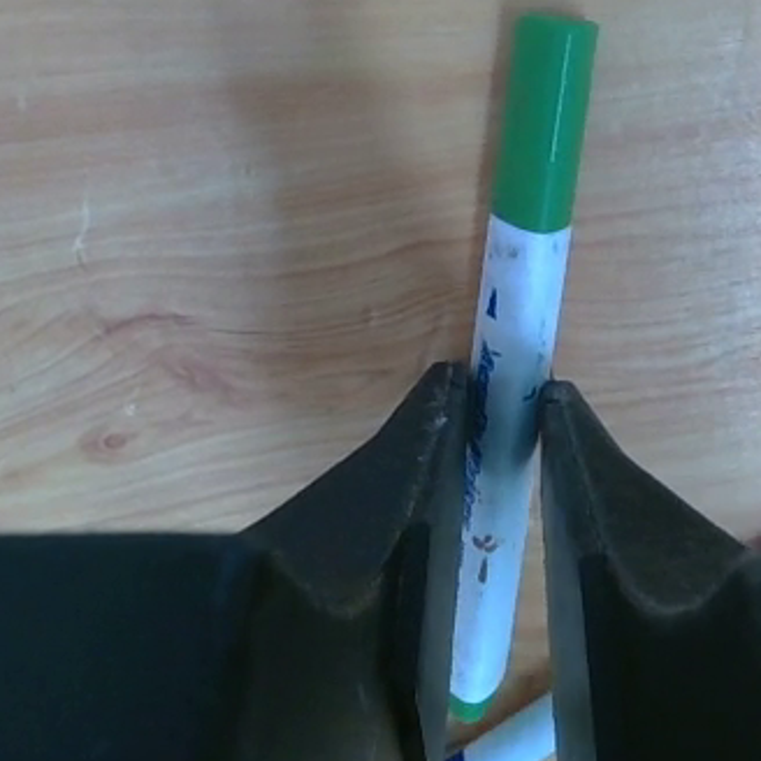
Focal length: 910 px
Prompt: Determine whether the gripper is lined up with the marker seen at column 525, row 261 to a tolerance of 0.012m. (yes/no)
Response: no

